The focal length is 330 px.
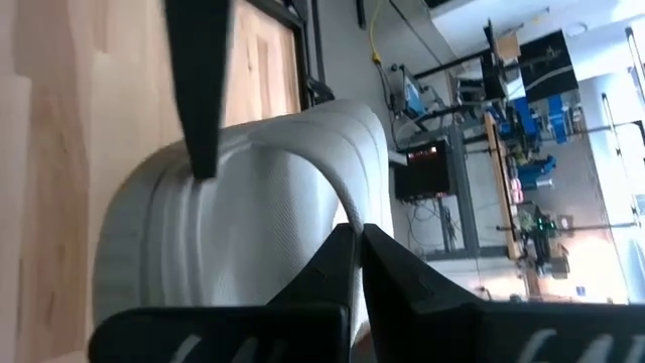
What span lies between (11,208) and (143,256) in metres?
0.248

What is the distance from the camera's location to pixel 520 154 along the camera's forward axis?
310.8cm

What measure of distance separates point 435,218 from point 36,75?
10.793 ft

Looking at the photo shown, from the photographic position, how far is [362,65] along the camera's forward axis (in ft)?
9.476

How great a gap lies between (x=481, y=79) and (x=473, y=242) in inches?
64.53

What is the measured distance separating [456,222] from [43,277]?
3.297 meters

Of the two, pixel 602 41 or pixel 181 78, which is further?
pixel 602 41

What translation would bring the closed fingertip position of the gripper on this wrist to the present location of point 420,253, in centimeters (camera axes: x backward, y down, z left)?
(-303.6, 67.3, -87.1)

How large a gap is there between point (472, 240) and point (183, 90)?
313.2 cm

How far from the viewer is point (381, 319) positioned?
0.077 meters

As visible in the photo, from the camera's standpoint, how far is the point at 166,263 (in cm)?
8.8

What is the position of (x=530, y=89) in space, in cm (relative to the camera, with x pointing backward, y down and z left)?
(-289.8, -83.2, -180.4)

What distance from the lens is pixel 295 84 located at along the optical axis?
571mm

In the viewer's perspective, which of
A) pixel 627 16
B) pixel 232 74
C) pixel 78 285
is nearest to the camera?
pixel 78 285

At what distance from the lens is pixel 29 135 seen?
261mm

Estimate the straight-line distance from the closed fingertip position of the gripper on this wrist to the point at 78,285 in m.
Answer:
0.281

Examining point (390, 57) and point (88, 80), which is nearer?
point (88, 80)

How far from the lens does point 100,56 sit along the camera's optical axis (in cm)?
31.5

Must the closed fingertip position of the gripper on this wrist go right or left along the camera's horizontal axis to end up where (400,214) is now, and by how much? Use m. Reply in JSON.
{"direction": "right", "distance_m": 0.639}

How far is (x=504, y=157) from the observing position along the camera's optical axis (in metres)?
2.850

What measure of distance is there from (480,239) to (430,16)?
3.712 m

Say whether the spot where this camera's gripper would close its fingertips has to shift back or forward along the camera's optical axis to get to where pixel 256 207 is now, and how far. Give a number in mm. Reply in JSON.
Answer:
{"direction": "forward", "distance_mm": 22}

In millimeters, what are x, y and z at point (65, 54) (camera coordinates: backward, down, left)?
(-291, -115, 239)

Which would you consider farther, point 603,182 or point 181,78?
point 603,182

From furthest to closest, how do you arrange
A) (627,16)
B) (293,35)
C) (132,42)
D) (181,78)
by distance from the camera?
(627,16)
(293,35)
(132,42)
(181,78)

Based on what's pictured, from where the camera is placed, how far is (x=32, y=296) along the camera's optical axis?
245 millimetres

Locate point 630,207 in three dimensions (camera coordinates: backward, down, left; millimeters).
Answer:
(-3905, 306, -3645)
